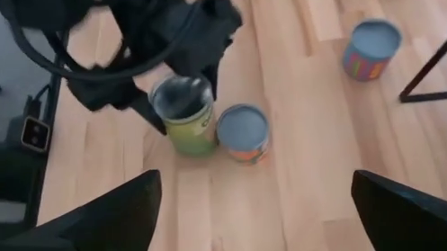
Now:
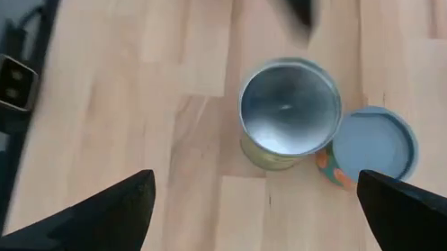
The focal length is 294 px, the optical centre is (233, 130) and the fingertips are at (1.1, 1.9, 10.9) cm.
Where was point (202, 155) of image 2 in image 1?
[163, 161]
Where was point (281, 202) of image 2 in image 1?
[219, 180]
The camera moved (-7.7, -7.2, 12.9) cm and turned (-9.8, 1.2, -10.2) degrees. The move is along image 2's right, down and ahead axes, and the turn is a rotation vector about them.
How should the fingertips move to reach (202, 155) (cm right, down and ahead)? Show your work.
Same point in image 1: (163, 161)
Lens distortion: small
Without the rotation = (163, 161) rotated by (9.8, -1.2, 10.2) degrees = (157, 97)
Shift in y = 97 - 155 = -58 px
Pixels from centre = 97 - 130 = -33 px
Depth = (focal length * move down - pixels from centre * move ahead) / shift = (294 * (-7.2) - (-33) * 12.9) / (-58) = (-2116.8 - (-425.7)) / (-58) = -1691.1 / (-58) = 29.2 cm
Right of the camera = (x - centre x) * depth / focal length = (202 - 233) * 29.2 / 294 = -3.1 cm
Down from the camera = (y - centre y) * depth / focal length = (155 - 130) * 29.2 / 294 = 2.5 cm
Offset = (right, down, depth) - fingertips = (-3.1, 2.5, 29.2) - (1.1, 1.9, 10.9) = (-4.2, 0.6, 18.3) cm
Between the fingers? no
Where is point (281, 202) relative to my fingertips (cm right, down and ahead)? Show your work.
Same point in image 1: (219, 180)
Lens distortion: small
Without the rotation = (219, 180) rotated by (9.8, -1.2, 10.2) degrees = (209, 126)
Shift in y = 126 - 202 = -76 px
Pixels from centre = 126 - 130 = -4 px
Depth = (focal length * move down - pixels from centre * move ahead) / shift = (294 * (-7.2) - (-4) * 12.9) / (-76) = (-2116.8 - (-51.6)) / (-76) = -2065.2 / (-76) = 27.2 cm
Right of the camera = (x - centre x) * depth / focal length = (281 - 233) * 27.2 / 294 = 4.4 cm
Down from the camera = (y - centre y) * depth / focal length = (202 - 130) * 27.2 / 294 = 6.7 cm
Offset = (right, down, depth) - fingertips = (4.4, 6.7, 27.2) - (1.1, 1.9, 10.9) = (3.3, 4.8, 16.3) cm
Between the fingers? no
